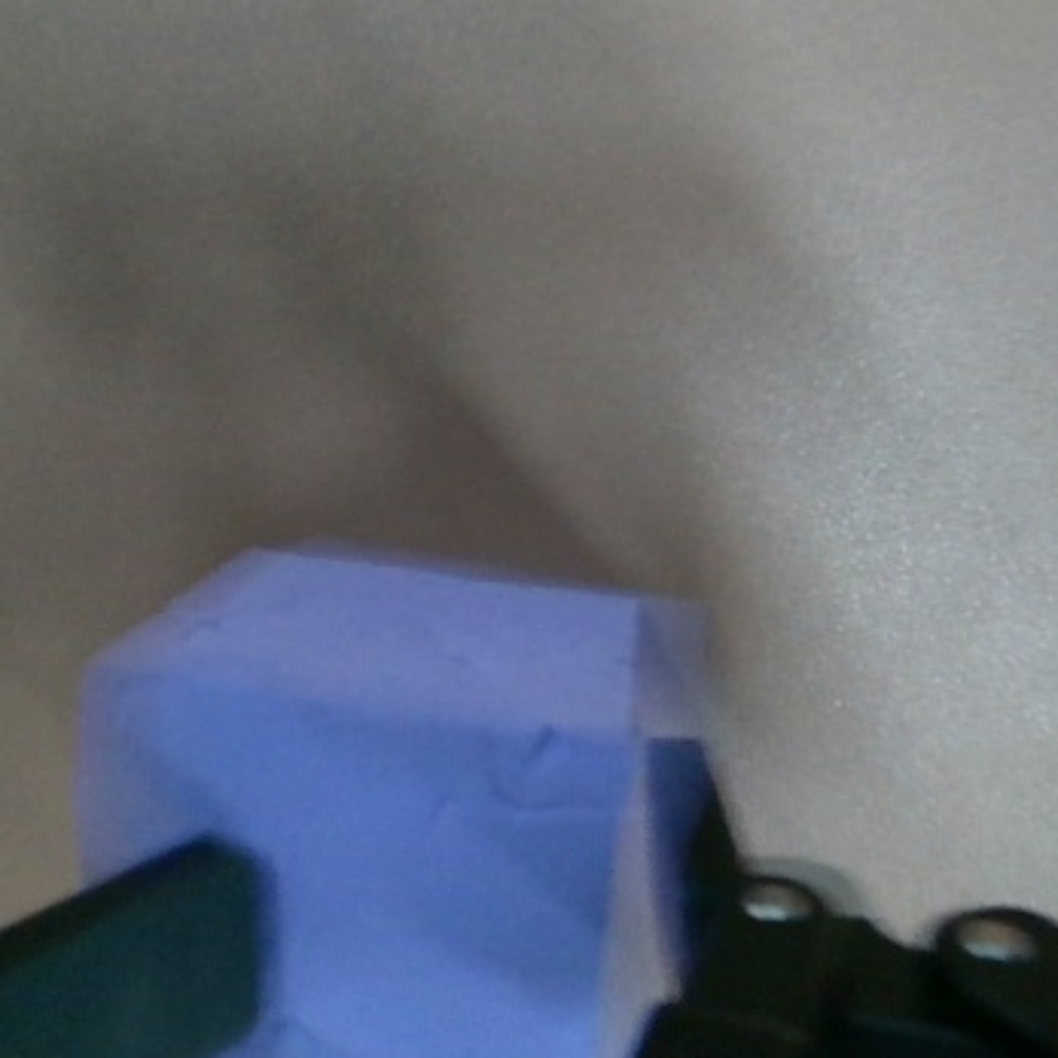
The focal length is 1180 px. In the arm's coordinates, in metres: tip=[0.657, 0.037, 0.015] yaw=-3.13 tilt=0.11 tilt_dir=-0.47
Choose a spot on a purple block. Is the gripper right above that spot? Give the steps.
Purple block: pixel (403, 751)
Where the gripper would land: (451, 790)
Offset right in the picture ≈ 0.002 m
Offset up in the picture ≈ 0.022 m
Picture right, in the arm's axes = (cos(yaw), sin(yaw)) = (cos(-3.13), sin(-3.13)) = (-1.000, -0.012)
Picture up, in the arm's axes = (-sin(yaw), cos(yaw)) = (0.012, -1.000)
Move = offset right × picture right + offset up × picture up = 0.002 × (-1.000, -0.012) + 0.022 × (0.012, -1.000) = (-0.002, -0.022) m
Target = tip + move = (0.657, 0.037) + (-0.002, -0.022) = (0.655, 0.015) m
Distance to move = √((-0.002)² + (-0.022)²) = 0.022 m
Lined up (within 0.02 m)? 0.022 ≥ 0.02, so no
